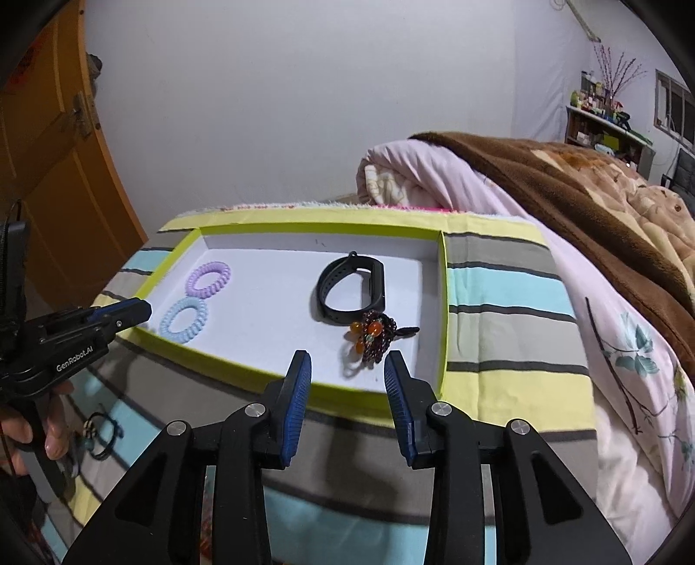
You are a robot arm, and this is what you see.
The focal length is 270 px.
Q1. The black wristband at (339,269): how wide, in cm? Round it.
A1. approx. 5 centimeters

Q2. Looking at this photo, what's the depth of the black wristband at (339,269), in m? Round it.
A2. approx. 0.22 meters

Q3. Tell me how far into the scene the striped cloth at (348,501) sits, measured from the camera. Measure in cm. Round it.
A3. approx. 11 centimeters

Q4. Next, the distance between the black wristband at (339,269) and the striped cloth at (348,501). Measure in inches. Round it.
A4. approx. 7 inches

